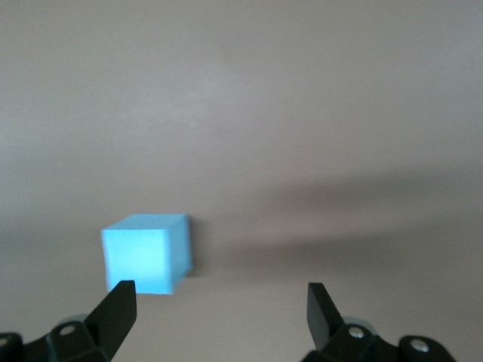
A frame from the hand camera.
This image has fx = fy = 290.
- How far apart sideways are the gripper tips and the blue block near (146, 253), and in what direction? Measure in cm.
= 6.8 left
- How far must the jaws travel forward to reach the level of the blue block near (146, 253)? Measure in cm.
= 7.4
